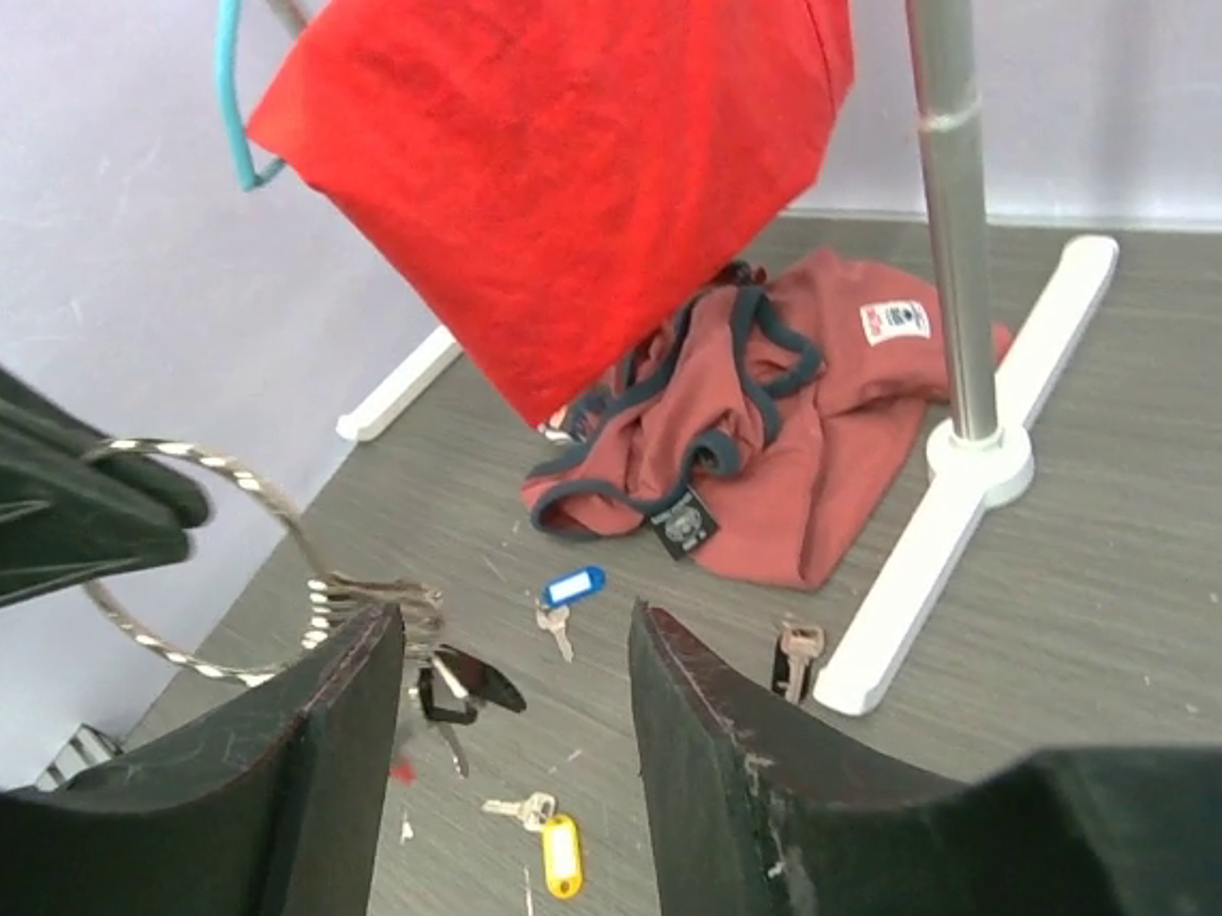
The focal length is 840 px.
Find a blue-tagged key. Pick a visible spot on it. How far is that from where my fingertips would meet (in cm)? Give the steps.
Where the fingertips would meet: pixel (513, 624), depth ≈ 14.9 cm
Blue-tagged key: pixel (583, 583), depth ≈ 61.3 cm
Ahead = object depth - fingertip depth = 61.3 - 14.9 = 46.4 cm
Right of the fingertips ≈ 4.4 cm
Down from the fingertips ≈ 2.6 cm
Straight-line distance = √(ahead² + right² + down²) = √(46.4² + 4.4² + 2.6²) = 46.7 cm
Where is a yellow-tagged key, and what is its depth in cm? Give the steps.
Location: (563, 865)
Opposite edges: (558, 815), (565, 896)
Apparent size = √((565 - 558)² + (896 - 815)²) = 81 px
Actual size ≈ 4.6 cm
Distance from the camera = focal length × actual size / apparent size = 840 × 4.6 / 81 = 47.7 cm
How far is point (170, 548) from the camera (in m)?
0.23
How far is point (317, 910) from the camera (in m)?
0.09
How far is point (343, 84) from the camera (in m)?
0.41
